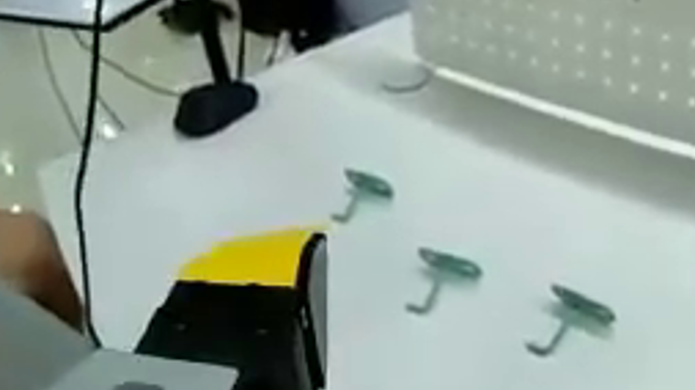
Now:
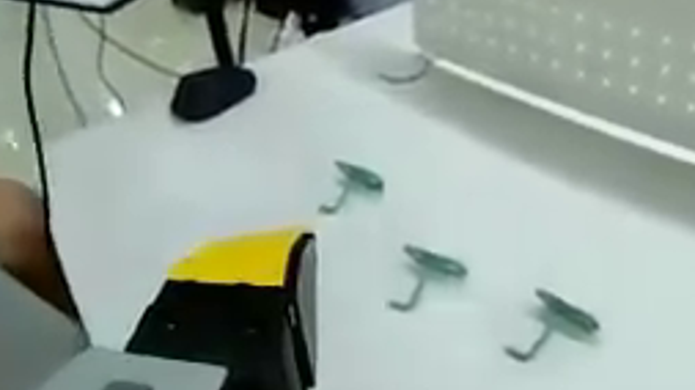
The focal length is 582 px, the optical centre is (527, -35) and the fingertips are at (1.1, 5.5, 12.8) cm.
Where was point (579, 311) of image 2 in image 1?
[595, 304]
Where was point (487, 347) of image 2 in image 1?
[503, 344]
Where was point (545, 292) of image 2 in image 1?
[561, 287]
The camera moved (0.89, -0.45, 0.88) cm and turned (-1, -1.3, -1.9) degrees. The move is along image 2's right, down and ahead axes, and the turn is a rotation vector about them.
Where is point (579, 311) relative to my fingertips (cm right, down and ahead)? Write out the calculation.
In image 1: (595, 304)
Lens distortion: too large to triangulate
Depth by eye ≈ 27.8 cm
Right of the camera ≈ 2.8 cm
Down from the camera ≈ 19.0 cm
From the fingertips = (right, down, depth) − fingertips = (2.8, 19.0, 27.8) − (1.1, 5.5, 12.8) = (1.7, 13.5, 15.0) cm
Would the fingertips close on that exact spot? no
